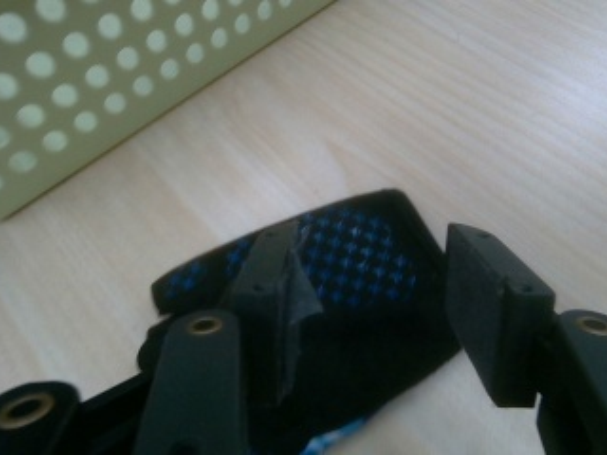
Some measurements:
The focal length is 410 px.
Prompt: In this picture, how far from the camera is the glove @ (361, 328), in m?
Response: 0.145 metres

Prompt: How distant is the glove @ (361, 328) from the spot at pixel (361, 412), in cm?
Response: 2.7 centimetres

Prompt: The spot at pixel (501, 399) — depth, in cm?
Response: 7.4 centimetres

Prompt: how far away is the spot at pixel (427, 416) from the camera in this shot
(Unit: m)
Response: 0.142 metres

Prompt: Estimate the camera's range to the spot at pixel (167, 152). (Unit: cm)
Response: 20.8 centimetres

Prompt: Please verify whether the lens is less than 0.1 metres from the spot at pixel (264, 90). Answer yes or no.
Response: no

